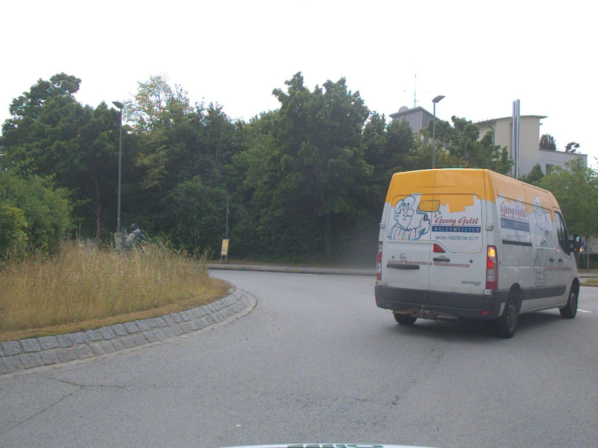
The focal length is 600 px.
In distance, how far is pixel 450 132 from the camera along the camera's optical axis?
3173 centimetres

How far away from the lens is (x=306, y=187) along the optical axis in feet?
98.0

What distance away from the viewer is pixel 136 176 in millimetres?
37346

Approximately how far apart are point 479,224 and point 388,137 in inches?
971

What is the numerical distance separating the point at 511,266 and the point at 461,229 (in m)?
1.09

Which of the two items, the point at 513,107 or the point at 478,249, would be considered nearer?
the point at 478,249

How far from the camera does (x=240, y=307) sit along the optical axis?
36.5ft

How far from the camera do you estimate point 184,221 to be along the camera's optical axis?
1324 inches

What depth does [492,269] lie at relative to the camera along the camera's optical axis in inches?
334

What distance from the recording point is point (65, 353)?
6.63m

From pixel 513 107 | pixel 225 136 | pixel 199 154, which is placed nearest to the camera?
pixel 225 136

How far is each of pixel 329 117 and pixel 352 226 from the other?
235 inches

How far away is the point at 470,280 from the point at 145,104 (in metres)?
31.6

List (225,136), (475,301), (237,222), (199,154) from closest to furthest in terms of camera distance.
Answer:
1. (475,301)
2. (237,222)
3. (225,136)
4. (199,154)

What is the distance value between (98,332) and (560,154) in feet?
181

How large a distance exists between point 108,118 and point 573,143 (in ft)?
141

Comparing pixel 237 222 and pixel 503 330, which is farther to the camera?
pixel 237 222

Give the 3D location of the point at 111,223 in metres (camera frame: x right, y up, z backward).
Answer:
(-12.16, 0.02, -39.34)

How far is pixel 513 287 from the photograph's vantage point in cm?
951

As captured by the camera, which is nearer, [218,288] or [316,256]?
[218,288]

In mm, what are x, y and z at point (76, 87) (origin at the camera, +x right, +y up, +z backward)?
(-17919, 10531, -48734)

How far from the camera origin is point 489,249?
852cm

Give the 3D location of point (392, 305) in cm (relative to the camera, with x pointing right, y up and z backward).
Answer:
(144, -119, -924)
